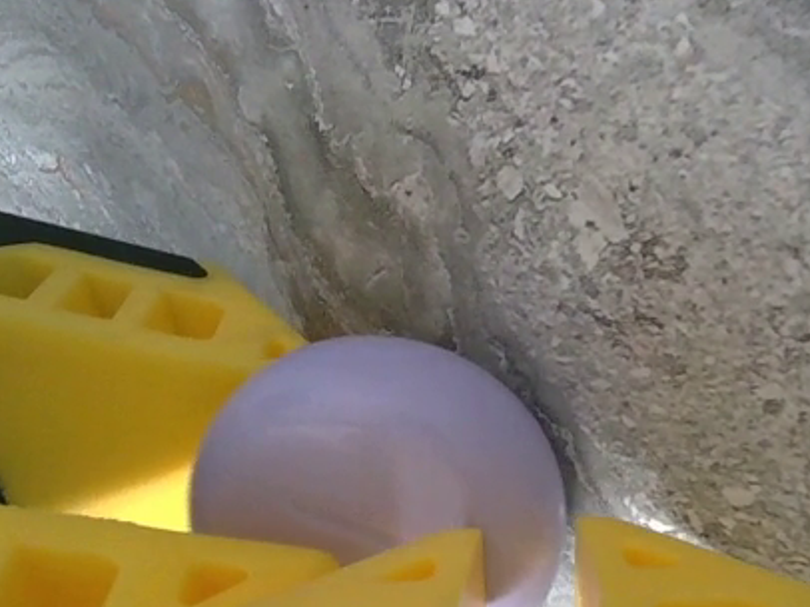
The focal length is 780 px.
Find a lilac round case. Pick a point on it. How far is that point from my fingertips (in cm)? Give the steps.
Where the fingertips would meet: pixel (530, 556), depth ≈ 9.4 cm
Lilac round case: pixel (366, 446), depth ≈ 8.9 cm
Ahead = object depth - fingertip depth = 8.9 - 9.4 = -0.5 cm
Right of the fingertips ≈ -1.9 cm
Down from the fingertips ≈ -1.4 cm
Total distance = √(ahead² + right² + down²) = √((-0.5)² + (-1.9)² + (-1.4)²) = 2.4 cm
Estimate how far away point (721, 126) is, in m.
0.08
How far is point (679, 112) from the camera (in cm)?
7.9
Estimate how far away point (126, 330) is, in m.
0.10
